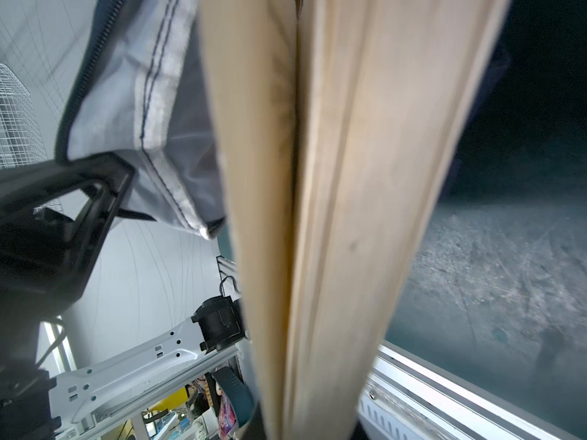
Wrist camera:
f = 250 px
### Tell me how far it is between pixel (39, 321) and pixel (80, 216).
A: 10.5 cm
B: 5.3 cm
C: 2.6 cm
B

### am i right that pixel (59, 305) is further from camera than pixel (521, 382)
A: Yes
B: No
B

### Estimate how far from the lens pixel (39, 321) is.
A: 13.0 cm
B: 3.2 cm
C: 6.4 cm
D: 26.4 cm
A

